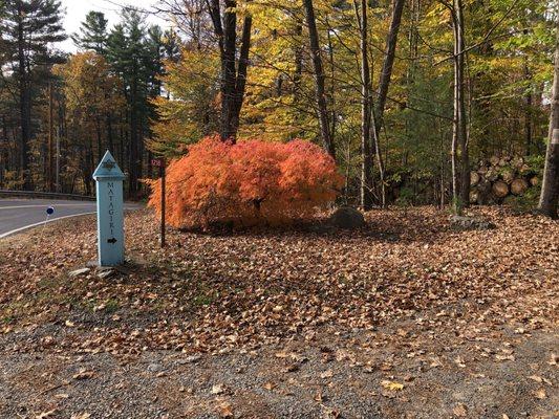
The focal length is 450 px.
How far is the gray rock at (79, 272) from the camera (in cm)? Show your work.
Opposite edges: (69, 274), (90, 269)
Physical size ≈ 31.2 cm
Size in pixels = √((90 − 69)² + (274 − 269)²) = 22 px
Distance = focal length × physical size ÷ size in pixels = 450 × 31.2 ÷ 22 = 638.2 cm
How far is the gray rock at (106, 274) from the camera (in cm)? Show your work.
Opposite edges: (98, 276), (115, 270)
Physical size ≈ 25.6 cm
Size in pixels = √((115 − 98)² + (276 − 270)²) = 18 px
Distance = focal length × physical size ÷ size in pixels = 450 × 25.6 ÷ 18 = 640.0 cm
